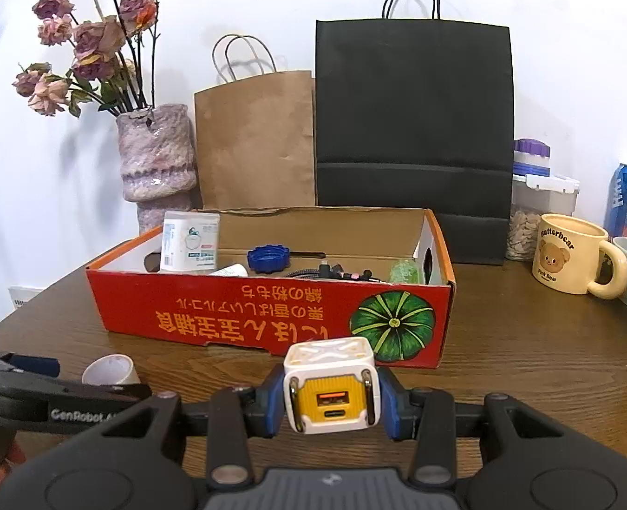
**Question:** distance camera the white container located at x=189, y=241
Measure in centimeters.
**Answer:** 35.8

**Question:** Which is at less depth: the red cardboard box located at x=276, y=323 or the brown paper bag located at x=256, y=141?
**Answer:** red cardboard box

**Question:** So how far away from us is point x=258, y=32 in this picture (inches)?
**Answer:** 19.3

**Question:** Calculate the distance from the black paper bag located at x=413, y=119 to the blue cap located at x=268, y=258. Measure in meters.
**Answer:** 0.249

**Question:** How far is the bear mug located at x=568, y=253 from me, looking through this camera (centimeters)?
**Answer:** 31.8

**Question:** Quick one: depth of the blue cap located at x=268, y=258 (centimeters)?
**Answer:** 41.9

